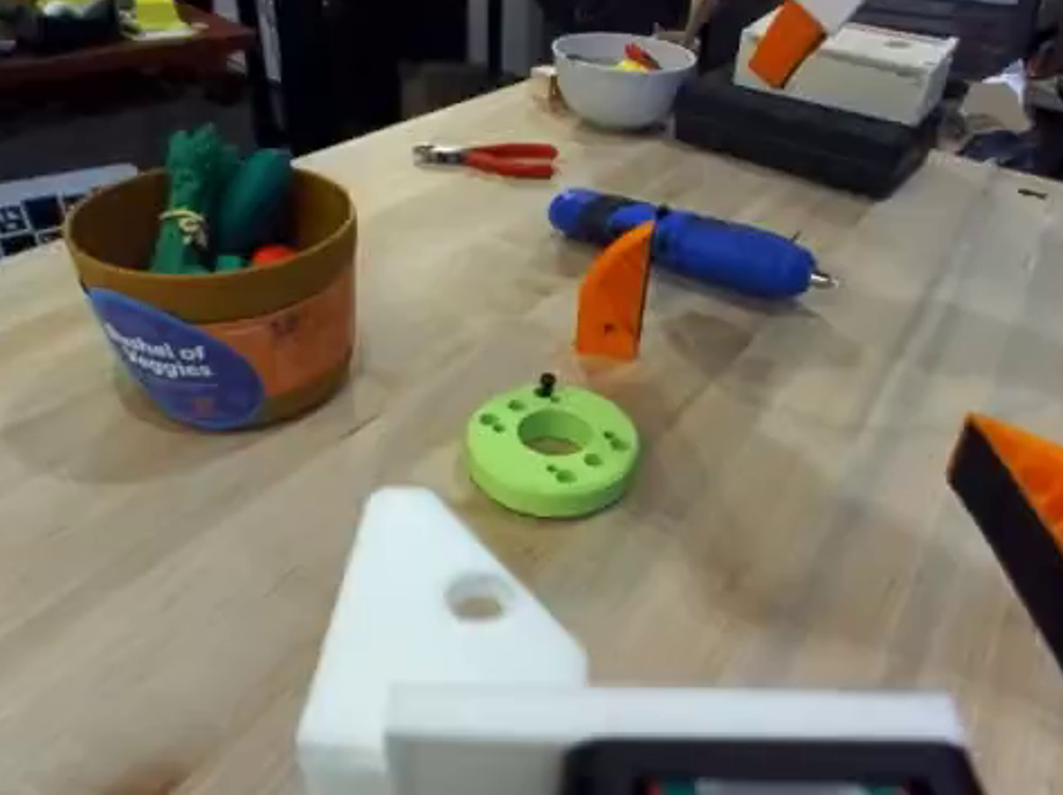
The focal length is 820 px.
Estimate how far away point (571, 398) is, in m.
0.443
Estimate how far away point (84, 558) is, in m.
0.356
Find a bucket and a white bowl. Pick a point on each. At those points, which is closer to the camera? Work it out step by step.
Bucket: at (230, 342), depth ≈ 38.8 cm
White bowl: at (623, 99), depth ≈ 81.9 cm
Depths: 38.8 < 81.9
Closer to the camera: bucket
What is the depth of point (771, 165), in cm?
80.8
